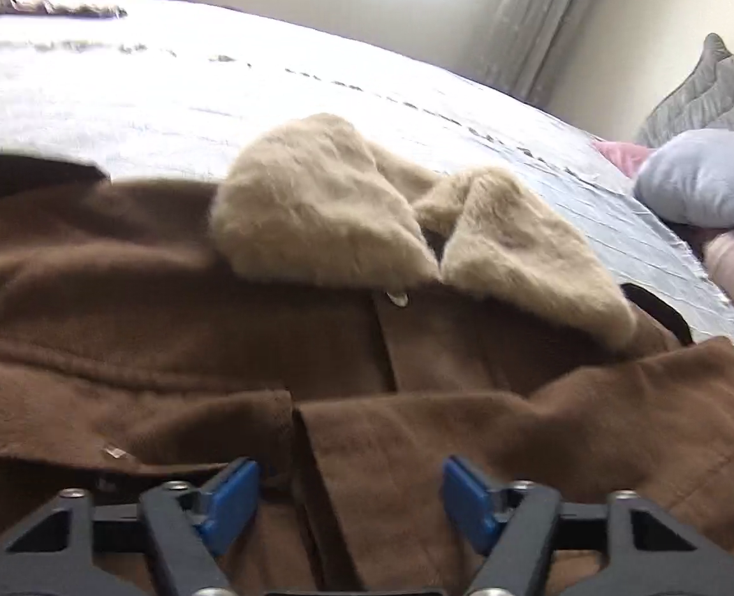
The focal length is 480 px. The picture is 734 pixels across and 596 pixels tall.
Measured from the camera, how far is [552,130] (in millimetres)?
1112

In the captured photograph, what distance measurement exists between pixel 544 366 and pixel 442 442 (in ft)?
0.342

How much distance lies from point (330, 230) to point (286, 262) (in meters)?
0.025

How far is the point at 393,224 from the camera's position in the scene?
241mm

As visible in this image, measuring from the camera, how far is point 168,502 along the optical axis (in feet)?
0.276

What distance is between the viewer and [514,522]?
0.262ft

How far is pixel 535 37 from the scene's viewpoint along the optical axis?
1.941 metres

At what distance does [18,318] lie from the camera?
0.143m

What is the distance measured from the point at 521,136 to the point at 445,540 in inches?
33.87

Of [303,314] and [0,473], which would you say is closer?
[0,473]

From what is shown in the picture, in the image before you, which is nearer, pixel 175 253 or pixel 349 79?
pixel 175 253

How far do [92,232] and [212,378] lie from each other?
0.328 ft

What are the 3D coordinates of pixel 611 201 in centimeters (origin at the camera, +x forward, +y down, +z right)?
(73.1, -17.6, 42.1)

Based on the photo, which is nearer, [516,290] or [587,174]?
[516,290]

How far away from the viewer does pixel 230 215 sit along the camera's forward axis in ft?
0.679

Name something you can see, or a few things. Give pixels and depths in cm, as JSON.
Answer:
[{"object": "brown coat", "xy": [169, 342], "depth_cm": 17.1}, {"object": "tan fur collar", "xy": [335, 209], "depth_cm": 22.6}]

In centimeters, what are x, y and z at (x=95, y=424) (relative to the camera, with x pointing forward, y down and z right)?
(13.4, 4.0, -9.0)

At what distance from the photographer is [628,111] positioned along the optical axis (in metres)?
1.676
